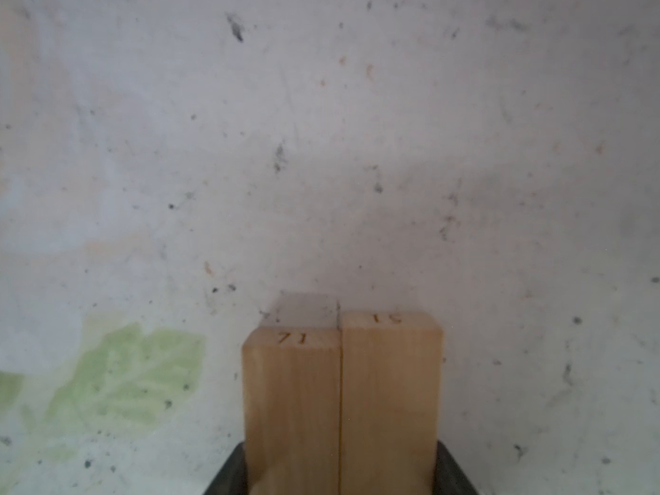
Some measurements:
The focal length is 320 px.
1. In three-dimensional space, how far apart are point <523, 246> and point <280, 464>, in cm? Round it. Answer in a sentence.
As the crow flies, point <523, 246> to point <280, 464> is 8 centimeters.
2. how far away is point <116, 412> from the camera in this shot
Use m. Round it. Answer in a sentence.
Point <116, 412> has a depth from the camera of 0.09 meters.
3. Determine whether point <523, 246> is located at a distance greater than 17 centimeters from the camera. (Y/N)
N
